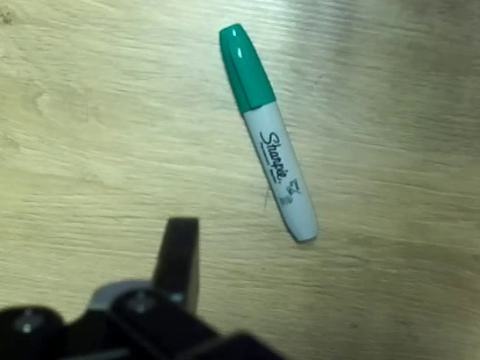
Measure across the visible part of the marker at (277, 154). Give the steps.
Physical span: about 14.0 cm
Edges: (227, 27), (311, 240)
Apparent span = sqrt((311 - 227)^2 + (240 - 27)^2) = 229 px
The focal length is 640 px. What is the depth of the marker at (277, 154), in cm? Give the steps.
Depth = focal length * physical span / apparent span = 640 * 14.0 / 229 = 39.1 cm
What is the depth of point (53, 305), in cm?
43.2
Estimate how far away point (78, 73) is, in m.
0.406
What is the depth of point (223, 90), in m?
0.403
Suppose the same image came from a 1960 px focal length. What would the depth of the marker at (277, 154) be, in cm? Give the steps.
Depth = focal length * physical span / apparent span = 1960 * 14.0 / 229 = 119.8 cm
